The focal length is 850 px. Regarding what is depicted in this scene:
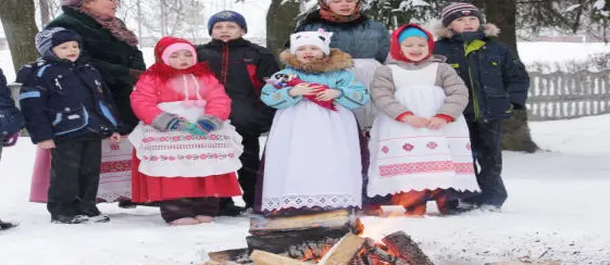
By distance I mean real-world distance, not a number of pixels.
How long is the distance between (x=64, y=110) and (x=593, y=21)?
6.07m

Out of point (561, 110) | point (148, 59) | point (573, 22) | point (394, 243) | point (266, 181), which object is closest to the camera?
point (394, 243)

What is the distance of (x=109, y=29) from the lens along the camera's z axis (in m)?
6.35

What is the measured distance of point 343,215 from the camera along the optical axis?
204 inches

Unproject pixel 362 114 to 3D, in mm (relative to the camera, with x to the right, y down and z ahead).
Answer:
(436, -136, 6419)

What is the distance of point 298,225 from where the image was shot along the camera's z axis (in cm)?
506

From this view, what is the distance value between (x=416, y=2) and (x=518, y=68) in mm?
2620

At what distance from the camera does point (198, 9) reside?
53.9 feet

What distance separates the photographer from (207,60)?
20.8 ft

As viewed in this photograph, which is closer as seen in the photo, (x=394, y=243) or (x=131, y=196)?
(x=394, y=243)

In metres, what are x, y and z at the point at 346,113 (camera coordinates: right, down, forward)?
(0.29, -0.13, 5.87)

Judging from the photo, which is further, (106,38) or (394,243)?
(106,38)

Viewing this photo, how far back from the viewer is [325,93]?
572cm

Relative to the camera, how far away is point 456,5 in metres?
6.50

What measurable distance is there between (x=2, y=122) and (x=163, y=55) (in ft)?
3.89

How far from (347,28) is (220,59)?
977mm

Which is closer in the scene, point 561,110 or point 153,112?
point 153,112

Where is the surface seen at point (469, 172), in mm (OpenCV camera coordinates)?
(1193, 288, 6178)

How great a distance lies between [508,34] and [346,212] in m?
6.22

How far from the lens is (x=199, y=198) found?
612 centimetres

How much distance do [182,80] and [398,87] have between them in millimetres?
1556

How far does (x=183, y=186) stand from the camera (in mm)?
5953

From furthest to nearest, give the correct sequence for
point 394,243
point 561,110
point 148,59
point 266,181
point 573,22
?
1. point 148,59
2. point 561,110
3. point 573,22
4. point 266,181
5. point 394,243
